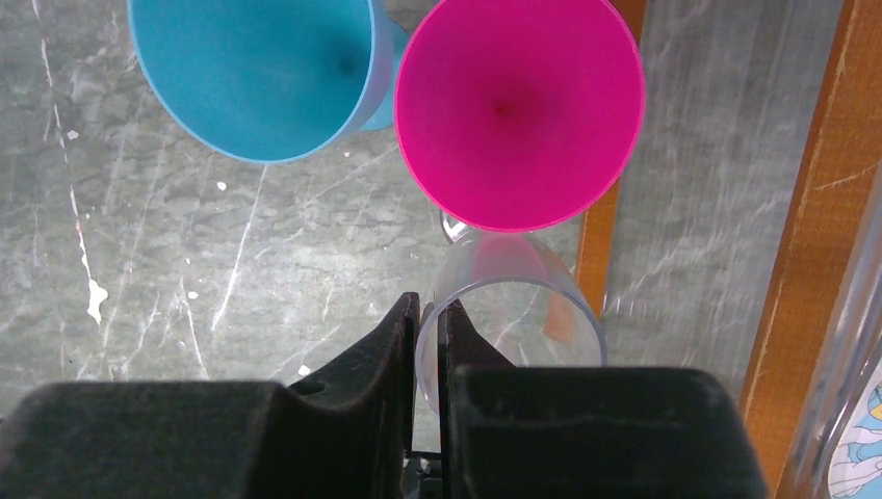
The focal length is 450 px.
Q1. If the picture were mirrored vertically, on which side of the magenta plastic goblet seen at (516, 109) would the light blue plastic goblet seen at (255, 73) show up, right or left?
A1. Left

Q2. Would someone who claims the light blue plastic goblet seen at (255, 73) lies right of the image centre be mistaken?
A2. Yes

